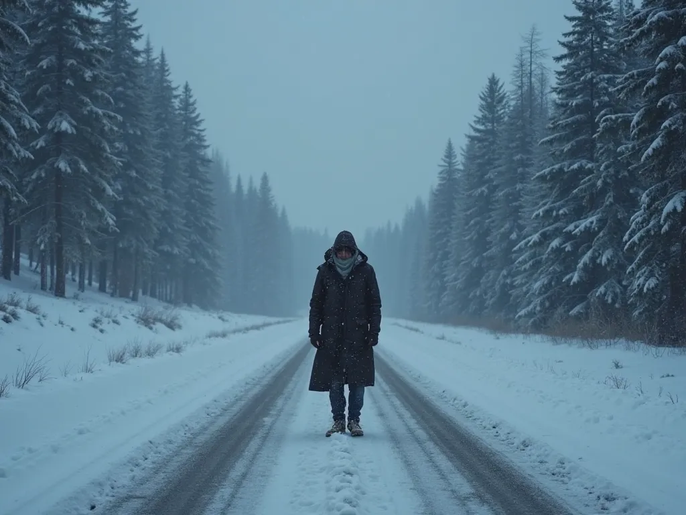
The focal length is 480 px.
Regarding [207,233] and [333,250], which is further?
[207,233]

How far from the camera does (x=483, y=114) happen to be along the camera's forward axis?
36281 mm

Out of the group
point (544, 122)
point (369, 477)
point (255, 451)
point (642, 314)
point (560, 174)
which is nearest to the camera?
point (369, 477)

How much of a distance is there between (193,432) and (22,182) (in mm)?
21003

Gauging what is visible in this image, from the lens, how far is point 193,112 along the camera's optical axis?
4091 cm

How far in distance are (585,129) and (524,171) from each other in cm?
1051

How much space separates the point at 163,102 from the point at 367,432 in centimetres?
3576

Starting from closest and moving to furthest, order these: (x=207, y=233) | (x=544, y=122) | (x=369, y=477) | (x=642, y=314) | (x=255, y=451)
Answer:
(x=369, y=477)
(x=255, y=451)
(x=642, y=314)
(x=544, y=122)
(x=207, y=233)

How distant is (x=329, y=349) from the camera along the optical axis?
6.69 m

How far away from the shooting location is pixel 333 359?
6.73 metres

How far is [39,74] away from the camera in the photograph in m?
21.6

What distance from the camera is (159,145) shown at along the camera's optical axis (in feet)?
118

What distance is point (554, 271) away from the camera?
67.4ft

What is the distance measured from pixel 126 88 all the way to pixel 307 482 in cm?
3092

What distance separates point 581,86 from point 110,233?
26.2 meters

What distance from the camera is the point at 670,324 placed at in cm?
1270

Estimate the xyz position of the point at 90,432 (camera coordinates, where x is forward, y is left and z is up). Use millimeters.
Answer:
(6207, 3238, -2240)

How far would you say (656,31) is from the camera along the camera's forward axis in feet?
41.5

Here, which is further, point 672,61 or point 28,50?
point 28,50

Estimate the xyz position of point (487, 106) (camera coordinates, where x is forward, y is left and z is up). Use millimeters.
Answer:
(36031, -10758, 11207)

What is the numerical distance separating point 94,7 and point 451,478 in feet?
80.3

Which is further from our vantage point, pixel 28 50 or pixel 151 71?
pixel 151 71

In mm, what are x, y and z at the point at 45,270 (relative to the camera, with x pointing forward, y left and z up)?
(23203, 14257, -627)
